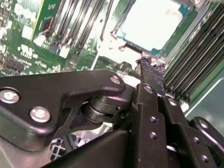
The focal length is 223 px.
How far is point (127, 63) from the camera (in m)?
0.227
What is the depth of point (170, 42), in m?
0.210
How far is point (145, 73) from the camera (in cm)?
14.8
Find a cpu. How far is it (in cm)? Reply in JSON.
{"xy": [155, 20], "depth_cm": 19.3}
